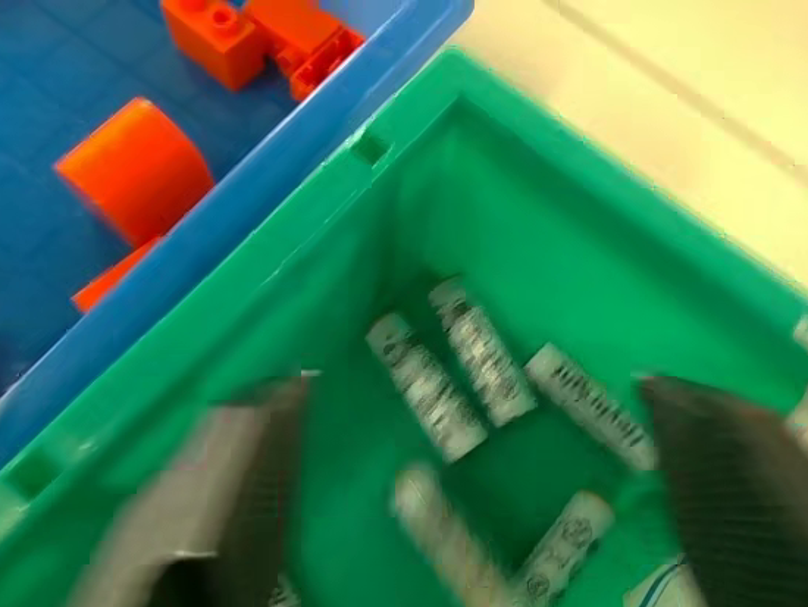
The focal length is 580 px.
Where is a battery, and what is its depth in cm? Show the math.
Location: (501, 385)
Opposite edges: (445, 280), (517, 417)
Span in pixels = sqrt((517 - 445)**2 + (417 - 280)**2) = 155 px
True span ~ 5.1 cm
Depth = focal length * true span / span in pixels = 580 * 5.1 / 155 = 19.1 cm
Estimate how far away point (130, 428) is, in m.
0.112
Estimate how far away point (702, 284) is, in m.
0.122
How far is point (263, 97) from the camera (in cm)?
22.9
